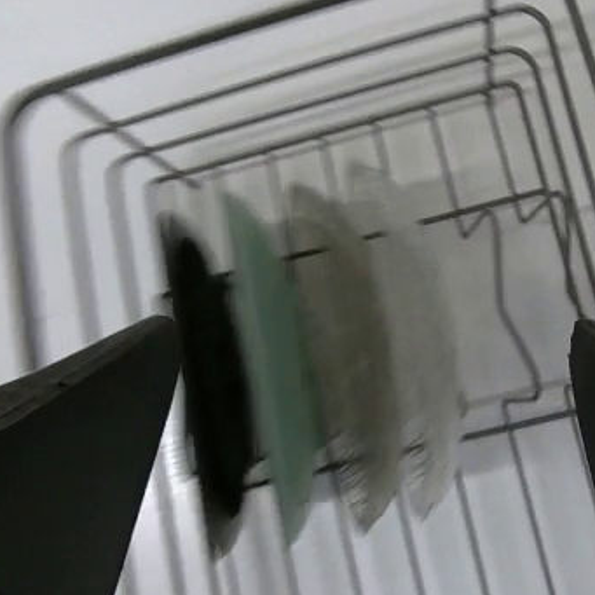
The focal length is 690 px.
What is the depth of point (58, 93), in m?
0.296
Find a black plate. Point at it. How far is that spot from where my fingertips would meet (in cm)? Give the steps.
Where the fingertips would meet: pixel (370, 334), depth: about 14.9 cm
Black plate: pixel (199, 382), depth: about 23.8 cm
Ahead = object depth - fingertip depth = 23.8 - 14.9 = 8.9 cm
Right of the fingertips: about -6.3 cm
Down from the fingertips: about 2.9 cm
Total distance = sqrt(ahead^2 + right^2 + down^2) = sqrt(8.9^2 + (-6.3)^2 + 2.9^2) = 11.3 cm
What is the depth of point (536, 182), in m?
0.367
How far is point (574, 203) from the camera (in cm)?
36.2
